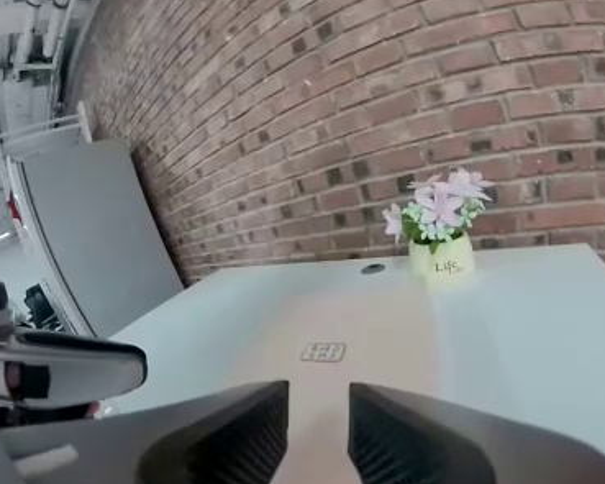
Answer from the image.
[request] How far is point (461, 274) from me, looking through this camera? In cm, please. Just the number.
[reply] 38.4
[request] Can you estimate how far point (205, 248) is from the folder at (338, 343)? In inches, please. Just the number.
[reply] 37.3
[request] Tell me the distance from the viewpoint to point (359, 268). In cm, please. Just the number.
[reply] 59.5
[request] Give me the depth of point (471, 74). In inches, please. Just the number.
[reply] 14.9
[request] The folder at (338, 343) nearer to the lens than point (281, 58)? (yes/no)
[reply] Yes
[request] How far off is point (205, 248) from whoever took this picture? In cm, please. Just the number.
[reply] 107.9
